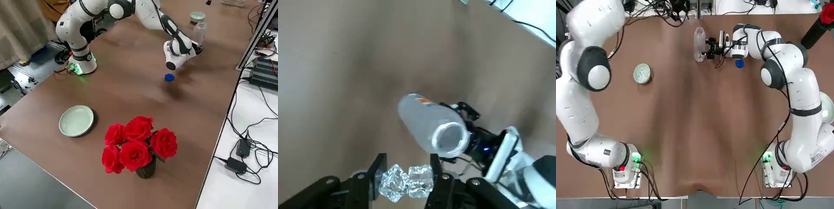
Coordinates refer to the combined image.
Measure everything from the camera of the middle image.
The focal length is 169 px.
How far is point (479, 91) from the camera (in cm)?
54.7
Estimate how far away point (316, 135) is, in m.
0.424
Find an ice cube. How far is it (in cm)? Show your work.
Position in the image: (421, 178)
Endpoints: (421, 166), (421, 197)
Size in pixels = 197 - 166 = 31 px
Real size ≈ 2.4 cm
Distance = focal length * real size / size in pixels = 169 * 2.4 / 31 = 13.1 cm
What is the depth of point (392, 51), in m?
0.444
